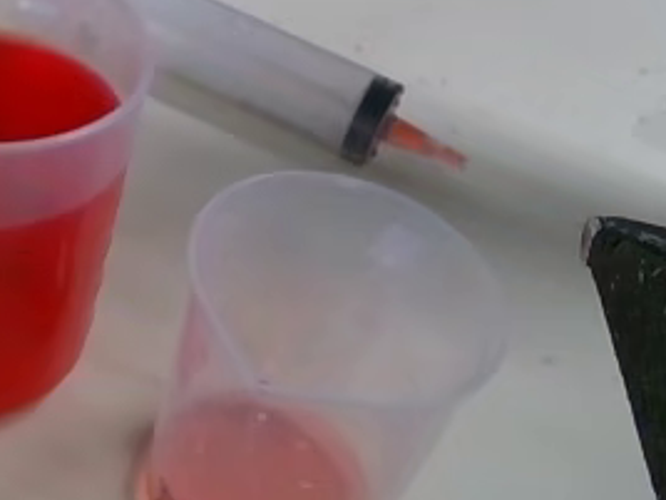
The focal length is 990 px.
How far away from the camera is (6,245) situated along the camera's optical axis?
222 mm

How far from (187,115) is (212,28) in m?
0.047

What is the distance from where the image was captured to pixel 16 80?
0.266m

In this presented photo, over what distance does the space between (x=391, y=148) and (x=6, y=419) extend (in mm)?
212

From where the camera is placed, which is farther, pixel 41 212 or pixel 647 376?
pixel 41 212

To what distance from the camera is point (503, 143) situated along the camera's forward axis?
1.487 feet

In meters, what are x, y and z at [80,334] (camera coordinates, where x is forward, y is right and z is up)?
(0.279, -0.072, -0.025)

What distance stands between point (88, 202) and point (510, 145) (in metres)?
0.263

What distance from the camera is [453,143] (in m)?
0.441

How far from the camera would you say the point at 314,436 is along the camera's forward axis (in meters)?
0.219

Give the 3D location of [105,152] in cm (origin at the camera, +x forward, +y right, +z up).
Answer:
(22.4, -5.3, 2.2)

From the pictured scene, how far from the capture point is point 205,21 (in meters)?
0.422

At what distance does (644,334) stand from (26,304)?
177mm

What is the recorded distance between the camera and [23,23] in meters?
0.266

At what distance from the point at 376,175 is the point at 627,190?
121 mm

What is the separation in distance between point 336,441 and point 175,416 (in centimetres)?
4.6

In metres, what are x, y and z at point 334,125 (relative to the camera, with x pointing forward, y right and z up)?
(0.395, 0.000, 0.050)

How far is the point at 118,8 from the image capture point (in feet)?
0.844

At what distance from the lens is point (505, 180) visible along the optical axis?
0.431 metres
